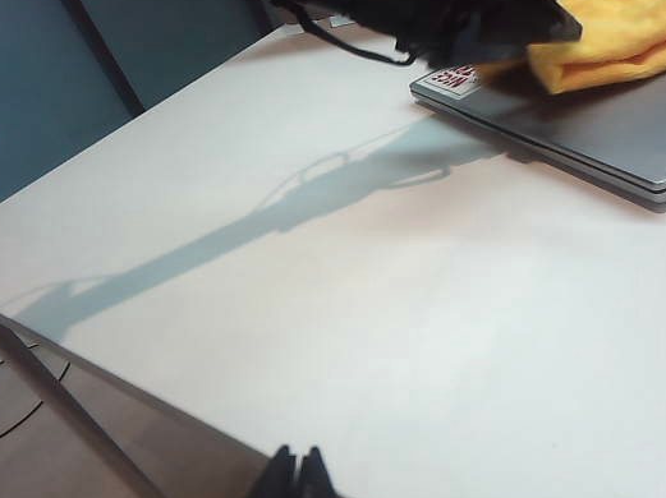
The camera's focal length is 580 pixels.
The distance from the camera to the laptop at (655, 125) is 36 cm.
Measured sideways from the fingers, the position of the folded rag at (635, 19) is 21 cm right.
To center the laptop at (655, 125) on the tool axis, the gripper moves 19 cm right and 4 cm down.
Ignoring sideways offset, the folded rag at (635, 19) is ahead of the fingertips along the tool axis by 39 cm.
